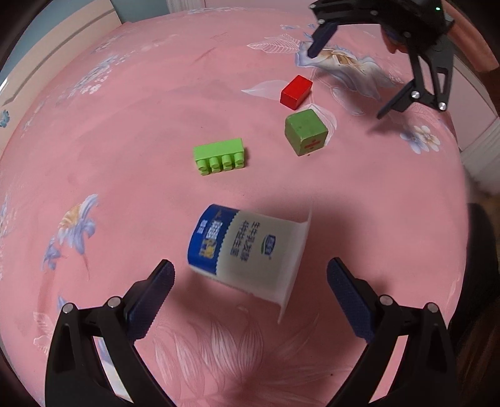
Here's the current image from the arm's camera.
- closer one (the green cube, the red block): green cube
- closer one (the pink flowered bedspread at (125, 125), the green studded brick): green studded brick
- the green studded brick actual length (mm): 43
